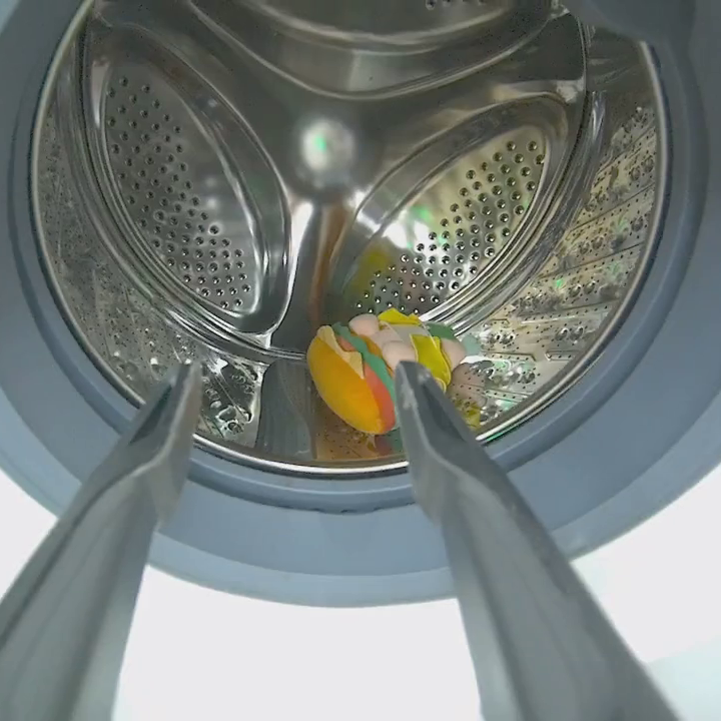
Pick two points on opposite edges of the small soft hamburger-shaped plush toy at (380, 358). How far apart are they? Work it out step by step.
Actual span ≈ 14.3 cm
Edge pixels: (324, 402), (427, 323)
Span in pixels = sqrt((427 - 324)^2 + (402 - 323)^2) = 130 px
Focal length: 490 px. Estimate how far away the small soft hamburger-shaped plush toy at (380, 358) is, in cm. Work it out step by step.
Depth = focal length * actual span / span in pixels = 490 * 14.3 / 130 = 53.9 cm
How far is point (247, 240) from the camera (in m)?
0.57
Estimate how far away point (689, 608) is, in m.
0.24
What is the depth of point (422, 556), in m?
0.26
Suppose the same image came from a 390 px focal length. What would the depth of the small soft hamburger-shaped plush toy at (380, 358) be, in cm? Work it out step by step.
Depth = focal length * actual span / span in pixels = 390 * 14.3 / 130 = 42.9 cm
